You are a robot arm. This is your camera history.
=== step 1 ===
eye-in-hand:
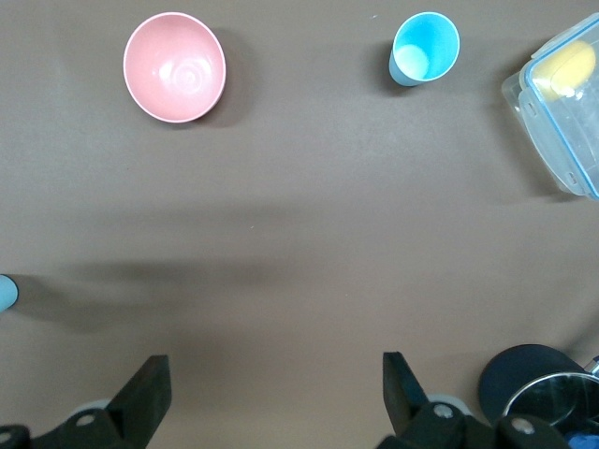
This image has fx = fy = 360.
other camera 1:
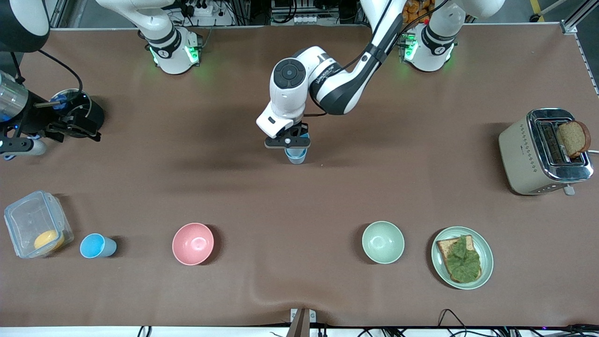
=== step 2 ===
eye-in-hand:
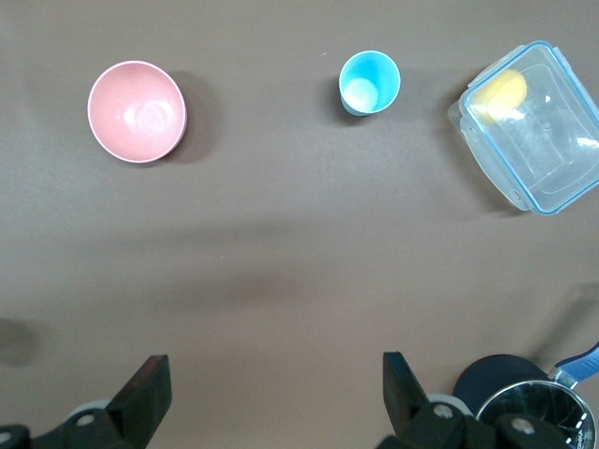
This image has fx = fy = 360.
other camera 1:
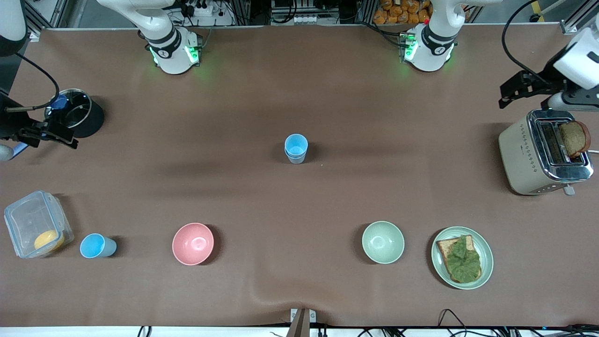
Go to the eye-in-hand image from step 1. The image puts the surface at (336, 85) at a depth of 19.9 inches.
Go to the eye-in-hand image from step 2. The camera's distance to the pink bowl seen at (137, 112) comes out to 20.6 inches.
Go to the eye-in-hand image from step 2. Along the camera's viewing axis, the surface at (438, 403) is 4.2 inches out.
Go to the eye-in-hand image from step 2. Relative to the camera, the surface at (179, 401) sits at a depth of 23.4 inches.
